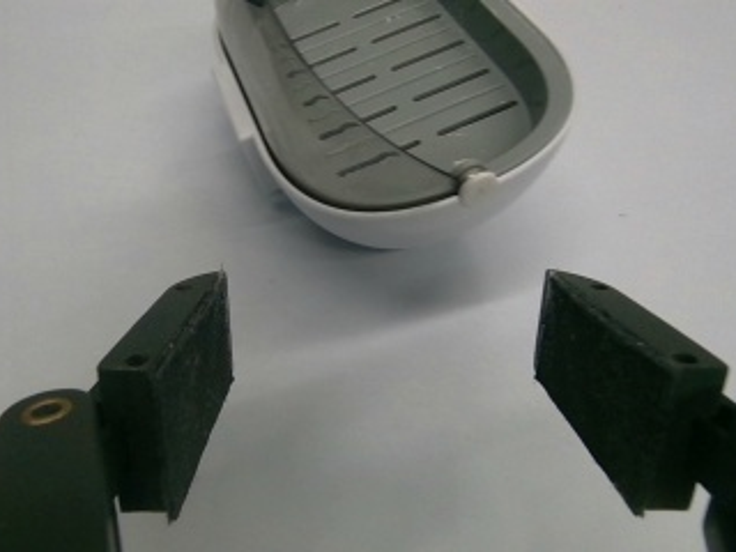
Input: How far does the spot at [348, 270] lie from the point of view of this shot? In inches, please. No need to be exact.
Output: 6 inches.
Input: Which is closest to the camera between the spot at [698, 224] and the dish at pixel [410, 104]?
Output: The dish at pixel [410, 104].
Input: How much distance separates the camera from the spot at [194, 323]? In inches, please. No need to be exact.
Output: 3 inches.
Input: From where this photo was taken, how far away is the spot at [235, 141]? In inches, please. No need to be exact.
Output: 7 inches.
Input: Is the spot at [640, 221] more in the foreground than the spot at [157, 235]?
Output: No.
